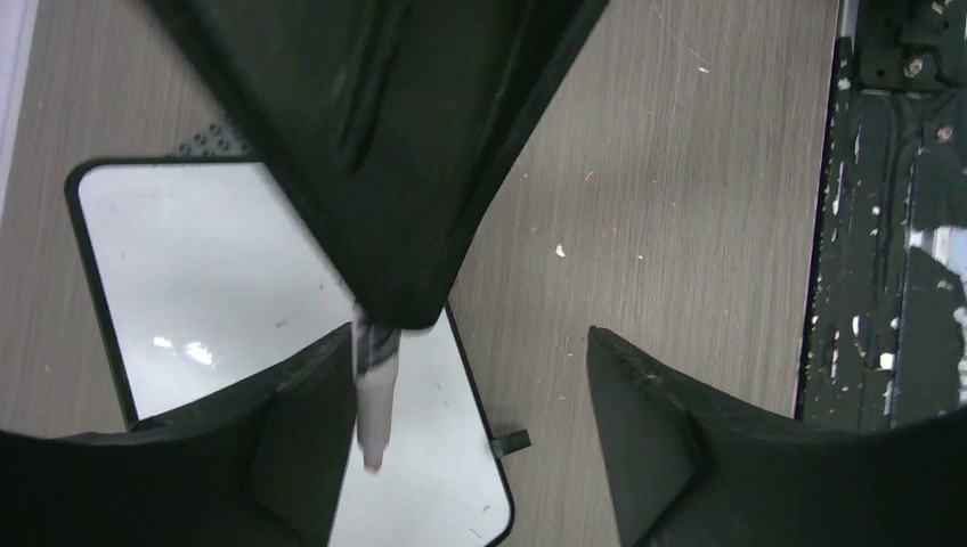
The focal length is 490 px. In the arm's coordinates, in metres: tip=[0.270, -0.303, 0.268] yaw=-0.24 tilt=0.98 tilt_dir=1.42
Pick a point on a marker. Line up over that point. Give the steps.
Marker: pixel (374, 336)
Going straight down, the gripper lands at: (474, 335)
Error right in the picture ~ -0.013 m
Error up in the picture ~ 0.001 m
Picture right, in the arm's axes = (cos(yaw), sin(yaw)) = (cos(-0.24), sin(-0.24)) = (0.971, -0.238)
Picture up, in the arm's axes = (-sin(yaw), cos(yaw)) = (0.238, 0.971)
Move = error right * picture right + error up * picture up = -0.013 * (0.971, -0.238) + 0.001 * (0.238, 0.971) = (-0.012, 0.004) m
Target = tip + move = (0.270, -0.303) + (-0.012, 0.004) = (0.258, -0.299) m
Distance to move = sqrt((-0.012)**2 + 0.004**2) = 0.013 m
Lined up before moving (within 0.02 m)? 0.013 < 0.02, so yes
